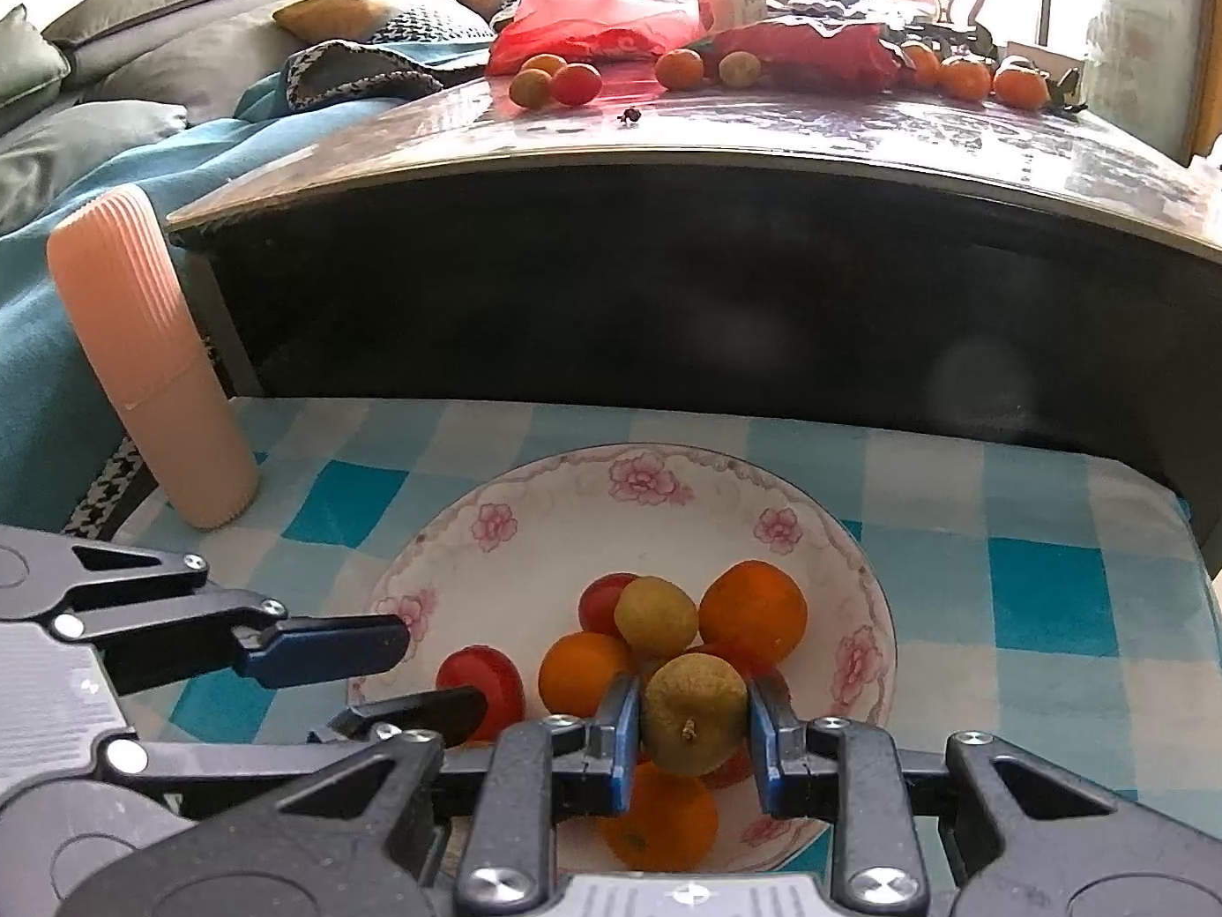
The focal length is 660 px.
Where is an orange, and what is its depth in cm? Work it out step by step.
Pixel: (752, 608)
Edges: (705, 593), (806, 627)
Size in pixels = sqrt((806 - 705)^2 + (627 - 593)^2) = 107 px
True size ≈ 3.5 cm
Distance = focal length * true size / size in pixels = 660 * 3.5 / 107 = 21.6 cm
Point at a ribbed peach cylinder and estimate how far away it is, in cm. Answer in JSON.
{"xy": [198, 465], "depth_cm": 26.7}
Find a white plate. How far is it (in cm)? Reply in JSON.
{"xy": [497, 572], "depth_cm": 25.2}
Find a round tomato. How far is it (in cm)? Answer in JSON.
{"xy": [482, 667], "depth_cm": 20.1}
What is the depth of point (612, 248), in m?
0.25
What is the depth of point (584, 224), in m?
0.25
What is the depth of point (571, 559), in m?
0.26
